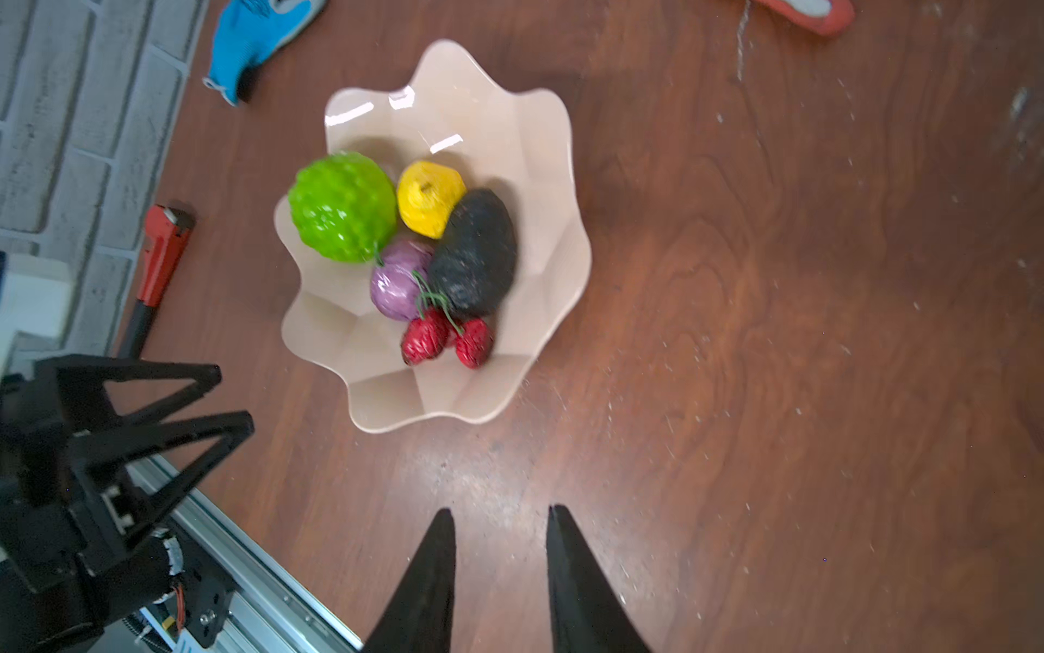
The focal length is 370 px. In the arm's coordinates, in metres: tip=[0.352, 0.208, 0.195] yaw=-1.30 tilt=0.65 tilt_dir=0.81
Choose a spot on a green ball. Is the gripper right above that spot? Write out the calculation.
Green ball: pixel (342, 193)
Spot straight below the gripper: (590, 411)
Offset right in the picture ≈ -0.152 m
Offset up in the picture ≈ 0.142 m
Picture right, in the arm's axes = (cos(yaw), sin(yaw)) = (cos(-1.30), sin(-1.30)) = (0.267, -0.964)
Picture up, in the arm's axes = (-sin(yaw), cos(yaw)) = (0.964, 0.267)
Move = offset right × picture right + offset up × picture up = -0.152 × (0.267, -0.964) + 0.142 × (0.964, 0.267) = (0.096, 0.184) m
Goal = tip + move = (0.352, 0.208) + (0.096, 0.184) = (0.448, 0.392) m
Distance to move = √(0.096² + 0.184²) = 0.208 m
Lined up (within 0.02 m)? 0.208 ≥ 0.02, so no
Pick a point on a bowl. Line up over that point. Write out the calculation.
Bowl: pixel (454, 121)
Spot straight below the gripper: (590, 411)
Offset right in the picture ≈ -0.096 m
Offset up in the picture ≈ 0.208 m
Picture right, in the arm's axes = (cos(yaw), sin(yaw)) = (cos(-1.30), sin(-1.30)) = (0.267, -0.964)
Picture up, in the arm's axes = (-sin(yaw), cos(yaw)) = (0.964, 0.267)
Move = offset right × picture right + offset up × picture up = -0.096 × (0.267, -0.964) + 0.208 × (0.964, 0.267) = (0.175, 0.148) m
Goal = tip + move = (0.352, 0.208) + (0.175, 0.148) = (0.527, 0.356) m
Distance to move = √(0.175² + 0.148²) = 0.229 m
Lined up already (within 0.02 m)? 0.229 ≥ 0.02, so no
